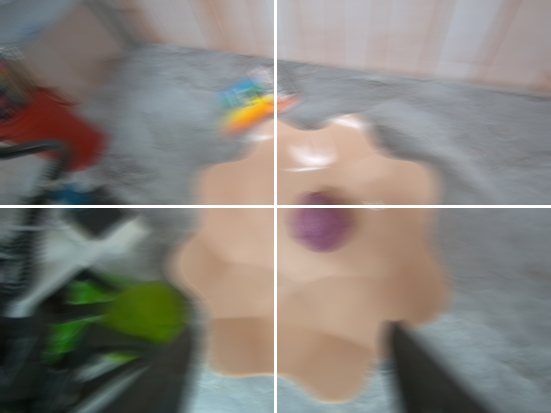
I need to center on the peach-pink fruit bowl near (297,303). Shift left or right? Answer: right
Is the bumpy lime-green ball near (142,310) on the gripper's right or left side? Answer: left
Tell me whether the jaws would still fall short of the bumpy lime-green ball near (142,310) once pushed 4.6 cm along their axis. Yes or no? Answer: yes
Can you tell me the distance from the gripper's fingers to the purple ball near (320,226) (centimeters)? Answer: approximately 13.5 cm
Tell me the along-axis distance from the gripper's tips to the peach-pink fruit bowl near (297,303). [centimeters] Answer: approximately 10.5 cm
